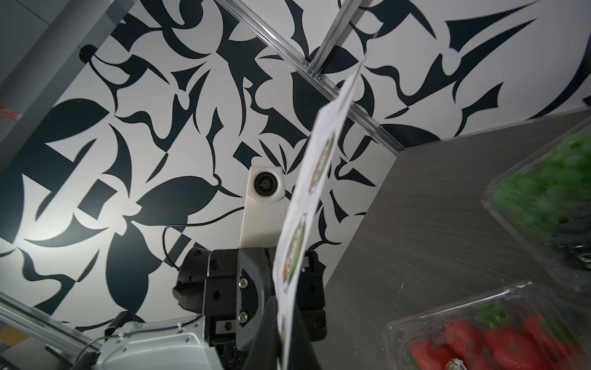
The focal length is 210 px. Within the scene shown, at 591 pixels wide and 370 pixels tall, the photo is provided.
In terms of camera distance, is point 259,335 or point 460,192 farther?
point 460,192

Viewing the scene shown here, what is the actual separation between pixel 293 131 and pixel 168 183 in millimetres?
421

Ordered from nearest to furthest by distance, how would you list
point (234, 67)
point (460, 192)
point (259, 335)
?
point (259, 335) < point (460, 192) < point (234, 67)

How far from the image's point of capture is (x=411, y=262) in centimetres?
43.8

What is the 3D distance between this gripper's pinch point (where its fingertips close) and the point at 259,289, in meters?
0.032

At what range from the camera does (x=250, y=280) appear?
0.154 meters

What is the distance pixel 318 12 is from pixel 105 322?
975mm

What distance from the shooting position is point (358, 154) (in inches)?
29.45

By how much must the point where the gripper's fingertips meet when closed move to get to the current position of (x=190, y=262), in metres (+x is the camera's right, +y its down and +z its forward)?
(-0.108, 0.029, 0.139)

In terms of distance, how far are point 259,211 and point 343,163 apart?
604mm

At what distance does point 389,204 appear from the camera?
0.605 metres

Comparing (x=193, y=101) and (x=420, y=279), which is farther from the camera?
(x=193, y=101)

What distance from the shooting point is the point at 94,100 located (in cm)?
58.2

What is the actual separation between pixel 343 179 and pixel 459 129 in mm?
339

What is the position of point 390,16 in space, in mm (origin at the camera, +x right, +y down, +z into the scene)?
(216, -325, 422)

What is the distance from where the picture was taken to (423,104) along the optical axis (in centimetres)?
54.7

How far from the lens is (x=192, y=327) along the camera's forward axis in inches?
10.52

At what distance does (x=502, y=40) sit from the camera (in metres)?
0.350

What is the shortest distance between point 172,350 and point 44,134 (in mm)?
678

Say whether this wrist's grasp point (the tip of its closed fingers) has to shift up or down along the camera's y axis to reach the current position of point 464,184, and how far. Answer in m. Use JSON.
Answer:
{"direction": "up", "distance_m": 0.054}

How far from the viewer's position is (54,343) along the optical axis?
55.8cm

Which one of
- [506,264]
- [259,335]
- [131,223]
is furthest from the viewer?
[131,223]

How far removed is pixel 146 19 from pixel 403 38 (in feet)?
2.297

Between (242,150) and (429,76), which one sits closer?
(429,76)

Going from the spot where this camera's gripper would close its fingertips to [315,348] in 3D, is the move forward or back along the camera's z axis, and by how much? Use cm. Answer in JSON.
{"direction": "back", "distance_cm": 2.5}

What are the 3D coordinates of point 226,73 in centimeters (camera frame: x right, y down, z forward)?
(-18.6, -33.3, 65.5)

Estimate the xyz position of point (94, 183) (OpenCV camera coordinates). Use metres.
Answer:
(-0.539, -0.009, 0.584)
